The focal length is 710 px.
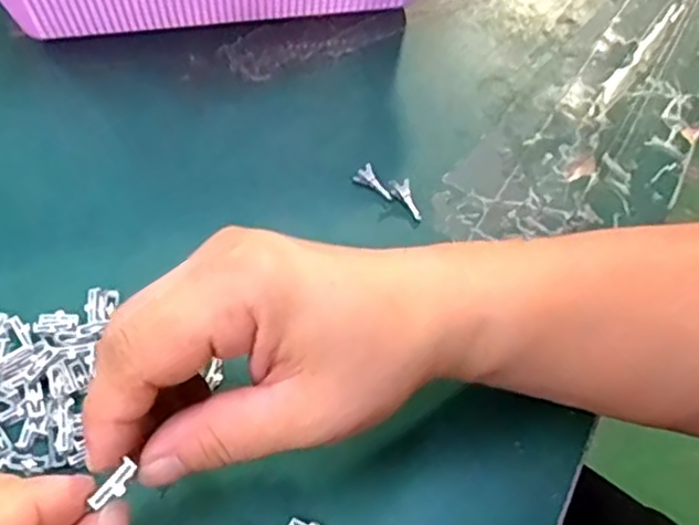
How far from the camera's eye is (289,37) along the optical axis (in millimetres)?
401

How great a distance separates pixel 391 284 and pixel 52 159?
0.215 metres

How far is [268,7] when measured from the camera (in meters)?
0.398

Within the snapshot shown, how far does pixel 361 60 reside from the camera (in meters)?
0.391

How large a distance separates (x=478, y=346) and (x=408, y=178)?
0.453 ft

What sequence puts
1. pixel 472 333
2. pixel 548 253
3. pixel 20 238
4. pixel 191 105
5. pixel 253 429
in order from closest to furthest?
pixel 253 429 → pixel 472 333 → pixel 548 253 → pixel 20 238 → pixel 191 105

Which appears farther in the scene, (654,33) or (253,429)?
(654,33)

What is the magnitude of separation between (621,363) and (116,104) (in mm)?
270

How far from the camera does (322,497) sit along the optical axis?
267mm

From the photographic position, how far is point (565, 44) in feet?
1.337

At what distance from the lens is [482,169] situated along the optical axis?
35.7cm

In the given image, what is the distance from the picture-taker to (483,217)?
34.2 cm

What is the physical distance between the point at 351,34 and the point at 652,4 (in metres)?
0.174

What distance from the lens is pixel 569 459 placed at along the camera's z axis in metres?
0.279

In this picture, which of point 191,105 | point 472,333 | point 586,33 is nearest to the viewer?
point 472,333

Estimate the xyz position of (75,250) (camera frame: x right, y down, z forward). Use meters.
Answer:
(-0.124, -0.005, 0.322)

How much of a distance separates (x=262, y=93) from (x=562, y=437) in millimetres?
225

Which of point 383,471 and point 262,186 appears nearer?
point 383,471

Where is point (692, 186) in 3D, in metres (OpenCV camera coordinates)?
(0.598, -0.131, 1.265)

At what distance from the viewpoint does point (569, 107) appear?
1.242ft

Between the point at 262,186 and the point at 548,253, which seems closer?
the point at 548,253

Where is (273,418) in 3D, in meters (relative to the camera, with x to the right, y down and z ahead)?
(-0.022, 0.045, 0.203)

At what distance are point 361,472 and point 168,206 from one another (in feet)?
0.504
